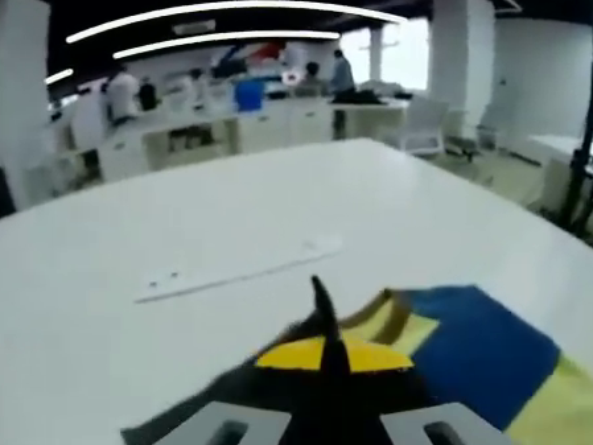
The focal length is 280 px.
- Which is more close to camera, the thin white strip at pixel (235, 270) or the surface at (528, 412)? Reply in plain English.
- Of the thin white strip at pixel (235, 270) and the surface at (528, 412), nearest the camera position is the surface at (528, 412).
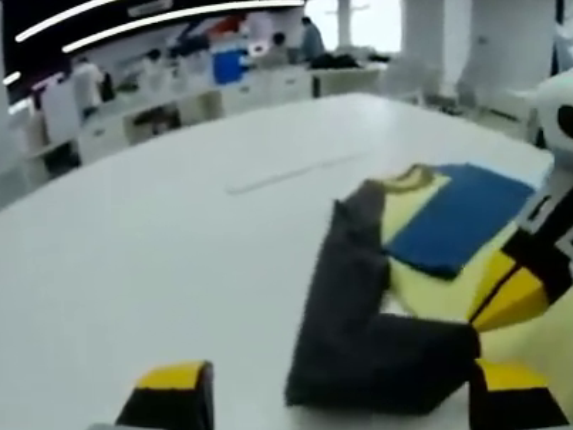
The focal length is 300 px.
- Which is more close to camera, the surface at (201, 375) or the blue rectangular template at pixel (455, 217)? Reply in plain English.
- Of the surface at (201, 375) and the blue rectangular template at pixel (455, 217), nearest the camera position is the surface at (201, 375).
